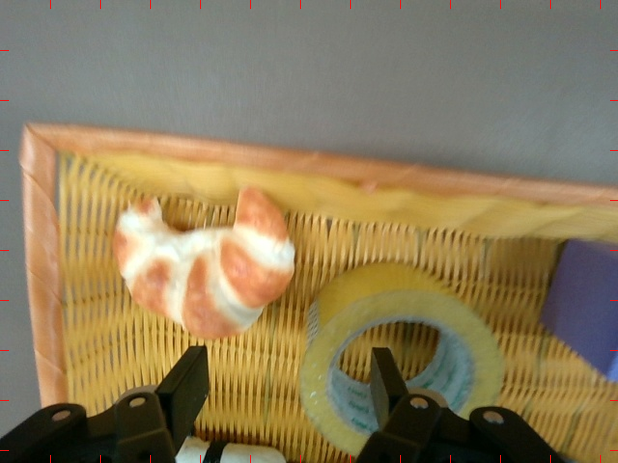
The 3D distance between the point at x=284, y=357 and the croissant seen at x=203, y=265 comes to 0.10 m.
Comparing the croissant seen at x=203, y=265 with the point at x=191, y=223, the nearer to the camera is the croissant seen at x=203, y=265.
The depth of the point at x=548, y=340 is 0.25 m.
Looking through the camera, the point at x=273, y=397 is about 0.26 m away.
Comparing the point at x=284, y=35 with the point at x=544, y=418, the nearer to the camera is the point at x=284, y=35.
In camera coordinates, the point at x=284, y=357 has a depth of 0.26 m.
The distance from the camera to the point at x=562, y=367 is 0.26 m.
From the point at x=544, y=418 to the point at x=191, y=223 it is 0.28 m.
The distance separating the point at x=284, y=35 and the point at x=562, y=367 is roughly 0.28 m.
